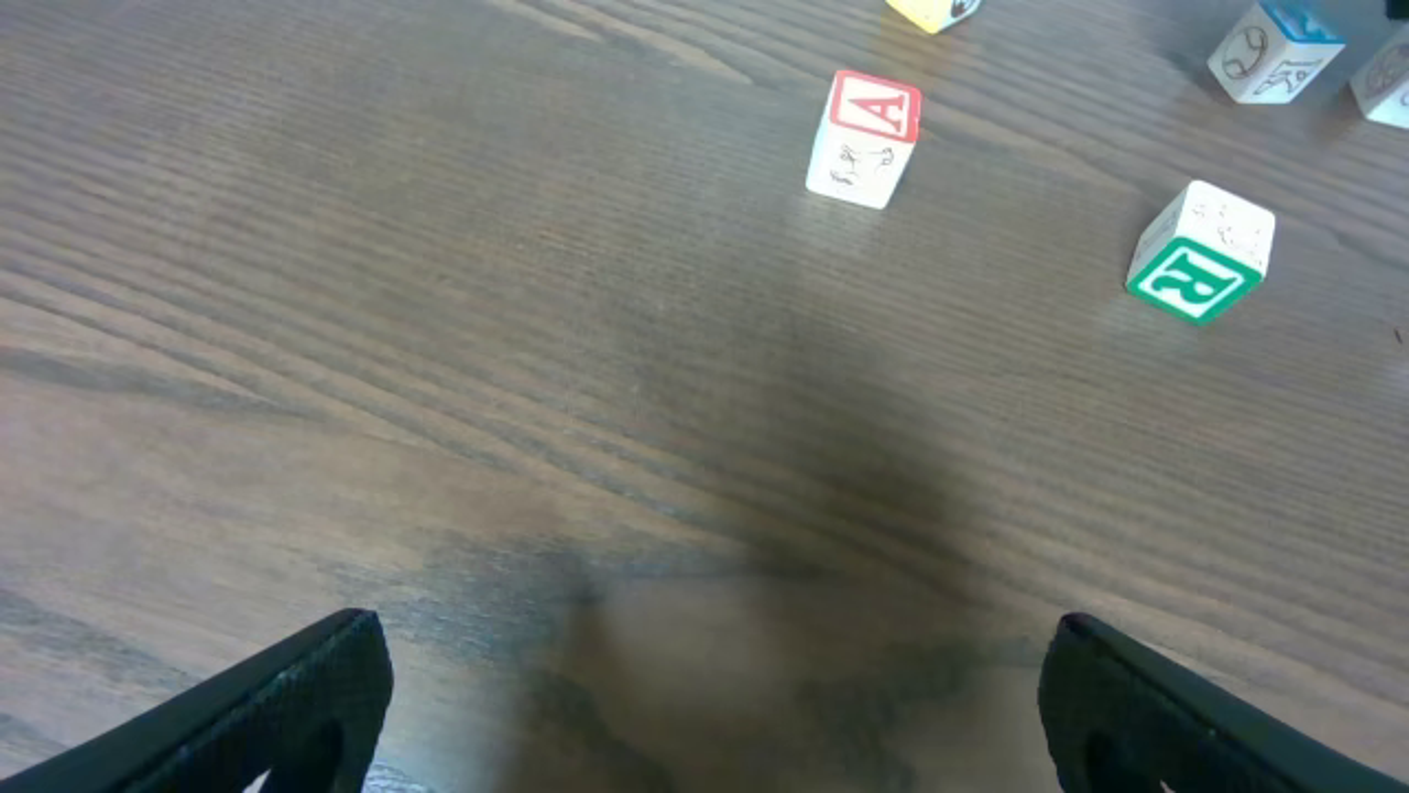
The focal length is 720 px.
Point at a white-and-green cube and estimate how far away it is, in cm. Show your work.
Pixel: (1205, 243)
Edge pixels: (1175, 314), (1231, 195)
Apparent span = sqrt((1231 - 1175)**2 + (314 - 195)**2) = 132 px
True span ~ 4.2 cm
Depth = focal length * true span / apparent span = 720 * 4.2 / 132 = 22.9 cm
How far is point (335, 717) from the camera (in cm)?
8.3
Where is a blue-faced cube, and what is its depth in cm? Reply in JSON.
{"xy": [1372, 89], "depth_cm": 32.5}
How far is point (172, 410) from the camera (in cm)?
18.7
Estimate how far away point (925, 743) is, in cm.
17.2
